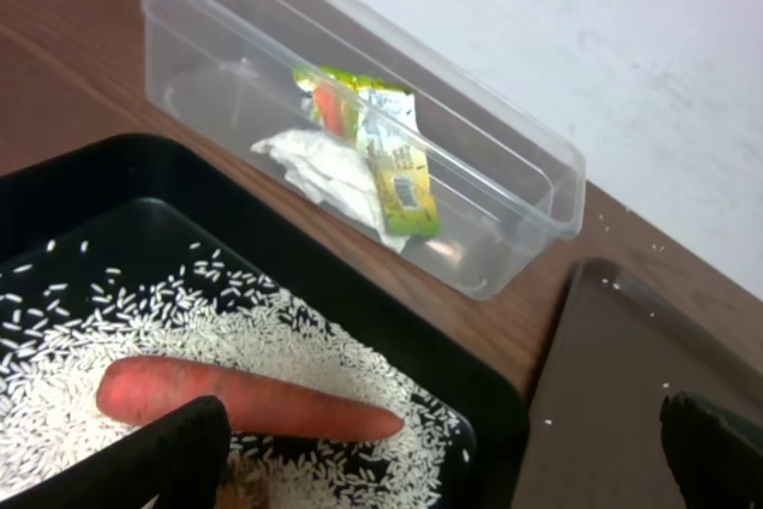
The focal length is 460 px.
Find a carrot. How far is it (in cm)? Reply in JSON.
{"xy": [150, 383], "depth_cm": 18.5}
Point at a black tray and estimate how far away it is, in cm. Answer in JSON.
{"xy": [127, 195], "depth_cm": 26.2}
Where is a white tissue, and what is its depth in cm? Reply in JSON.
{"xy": [328, 171], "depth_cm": 31.3}
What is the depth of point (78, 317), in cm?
21.2
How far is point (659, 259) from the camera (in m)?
0.56
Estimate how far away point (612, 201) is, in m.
0.60
